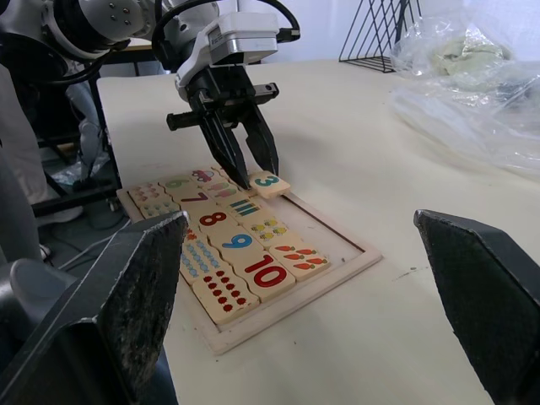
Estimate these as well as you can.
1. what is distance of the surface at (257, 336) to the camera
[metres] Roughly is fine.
0.17
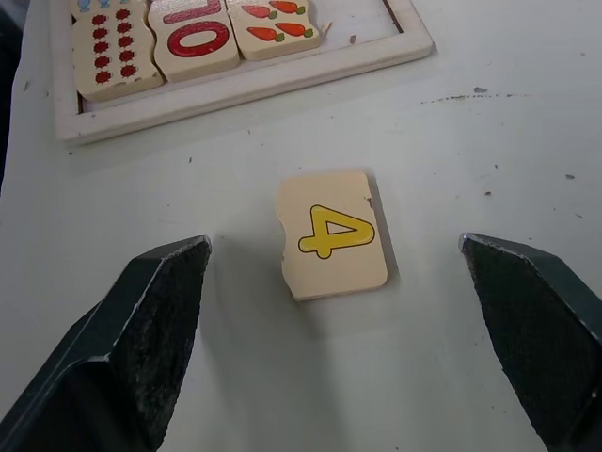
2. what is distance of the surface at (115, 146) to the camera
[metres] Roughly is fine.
0.12
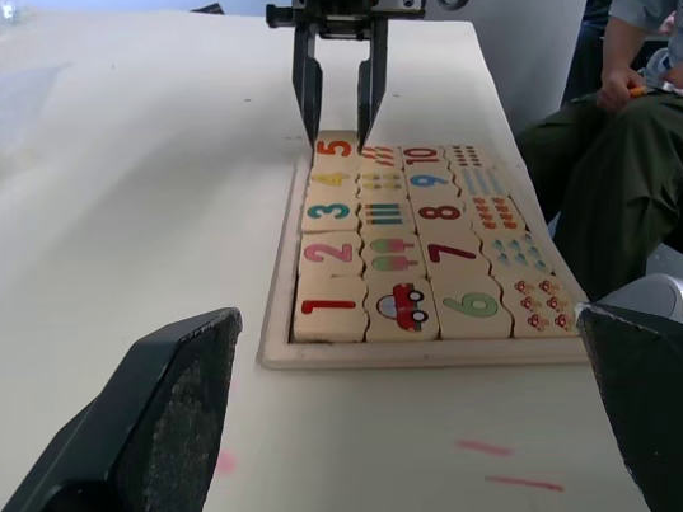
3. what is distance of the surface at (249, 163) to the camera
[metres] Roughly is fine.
0.32
